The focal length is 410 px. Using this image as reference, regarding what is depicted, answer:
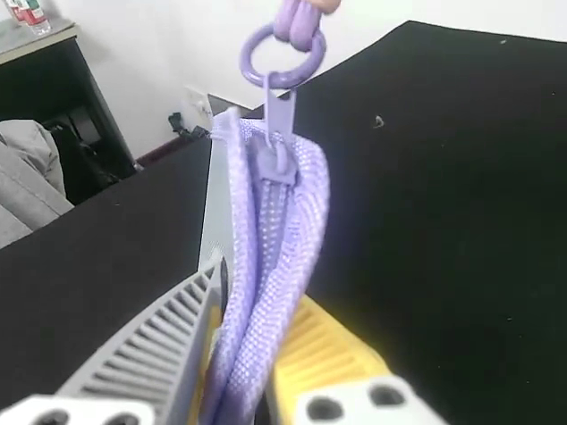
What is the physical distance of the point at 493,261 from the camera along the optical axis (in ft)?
1.001

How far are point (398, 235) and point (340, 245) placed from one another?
0.049 metres

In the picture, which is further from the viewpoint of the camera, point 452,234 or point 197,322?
point 452,234

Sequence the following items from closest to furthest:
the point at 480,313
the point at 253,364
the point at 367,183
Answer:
the point at 253,364 → the point at 480,313 → the point at 367,183

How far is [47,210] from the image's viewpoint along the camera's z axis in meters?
0.570

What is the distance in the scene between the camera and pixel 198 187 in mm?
428

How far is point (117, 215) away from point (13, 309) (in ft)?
0.401

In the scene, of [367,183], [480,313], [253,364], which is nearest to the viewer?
[253,364]

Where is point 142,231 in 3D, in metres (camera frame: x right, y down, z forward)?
(-0.138, 0.019, 0.395)

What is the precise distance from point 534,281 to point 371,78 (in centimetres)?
35.2

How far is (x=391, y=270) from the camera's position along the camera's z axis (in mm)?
318

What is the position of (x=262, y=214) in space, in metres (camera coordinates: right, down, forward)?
(-0.006, 0.001, 0.111)

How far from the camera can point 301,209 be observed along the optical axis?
0.356 feet

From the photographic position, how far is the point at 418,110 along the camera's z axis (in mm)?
474

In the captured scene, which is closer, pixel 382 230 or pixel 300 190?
pixel 300 190

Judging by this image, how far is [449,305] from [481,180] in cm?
13.8

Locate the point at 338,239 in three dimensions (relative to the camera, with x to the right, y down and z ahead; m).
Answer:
(0.047, 0.023, 0.349)

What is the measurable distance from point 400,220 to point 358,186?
60 mm

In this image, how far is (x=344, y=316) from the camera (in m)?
0.297

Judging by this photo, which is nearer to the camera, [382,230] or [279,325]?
[279,325]

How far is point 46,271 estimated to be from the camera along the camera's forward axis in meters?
0.379

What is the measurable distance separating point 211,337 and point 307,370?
0.033 meters

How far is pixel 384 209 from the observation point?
1.205 ft
